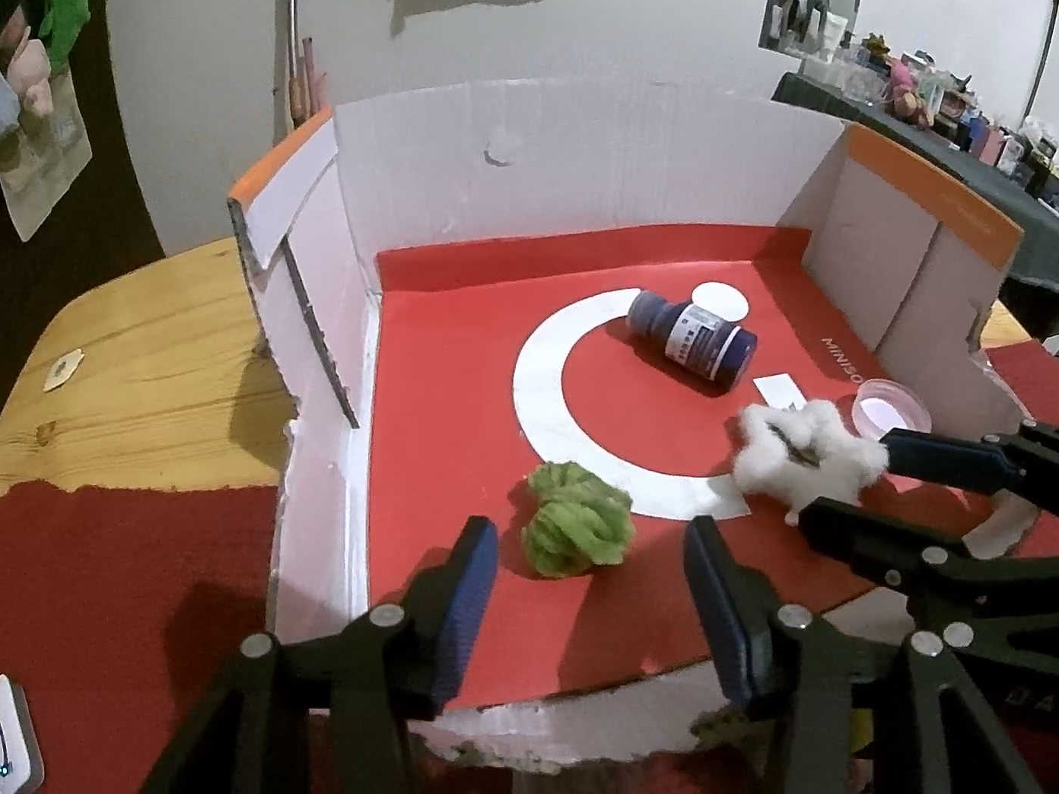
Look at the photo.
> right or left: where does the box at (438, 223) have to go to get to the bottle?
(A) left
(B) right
B
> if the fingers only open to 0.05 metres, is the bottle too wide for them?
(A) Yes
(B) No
B
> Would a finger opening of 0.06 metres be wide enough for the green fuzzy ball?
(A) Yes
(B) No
A
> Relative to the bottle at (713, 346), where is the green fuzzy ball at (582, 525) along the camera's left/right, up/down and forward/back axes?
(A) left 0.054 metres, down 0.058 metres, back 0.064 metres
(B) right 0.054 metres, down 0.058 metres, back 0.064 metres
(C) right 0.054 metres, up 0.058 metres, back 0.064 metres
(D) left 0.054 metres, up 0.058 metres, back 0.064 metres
A
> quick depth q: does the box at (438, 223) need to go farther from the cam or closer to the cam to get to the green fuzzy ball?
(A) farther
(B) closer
B
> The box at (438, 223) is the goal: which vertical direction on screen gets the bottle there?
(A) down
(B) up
B
